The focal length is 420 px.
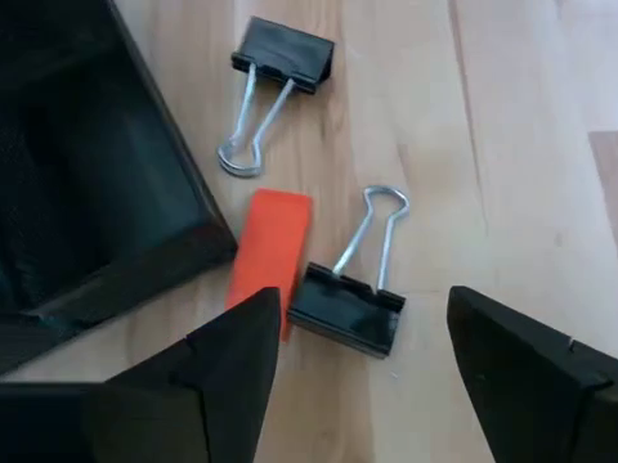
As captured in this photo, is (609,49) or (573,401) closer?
(573,401)

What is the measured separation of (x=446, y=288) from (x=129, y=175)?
0.383 ft

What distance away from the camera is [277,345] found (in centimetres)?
10.2

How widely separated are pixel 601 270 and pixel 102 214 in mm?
171

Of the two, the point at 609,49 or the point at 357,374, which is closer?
the point at 357,374

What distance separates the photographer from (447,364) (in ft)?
0.419

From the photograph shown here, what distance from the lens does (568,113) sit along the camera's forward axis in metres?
0.151

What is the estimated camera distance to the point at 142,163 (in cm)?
15.2

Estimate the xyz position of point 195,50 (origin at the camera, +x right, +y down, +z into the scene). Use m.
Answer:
(-0.046, -0.073, 0.171)

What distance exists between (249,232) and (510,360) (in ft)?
0.295

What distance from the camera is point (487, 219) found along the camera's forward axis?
14.1 centimetres

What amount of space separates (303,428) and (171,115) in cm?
12.0

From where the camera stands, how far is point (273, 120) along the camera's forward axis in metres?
0.158

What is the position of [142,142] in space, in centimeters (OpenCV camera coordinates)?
(-6.0, -3.2, 15.4)

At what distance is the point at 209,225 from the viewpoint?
0.114m

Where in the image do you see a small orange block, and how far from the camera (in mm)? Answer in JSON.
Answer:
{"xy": [268, 254], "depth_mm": 137}

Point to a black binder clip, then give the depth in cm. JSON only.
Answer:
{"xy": [350, 306], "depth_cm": 12.6}

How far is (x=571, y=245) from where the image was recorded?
13.6 centimetres
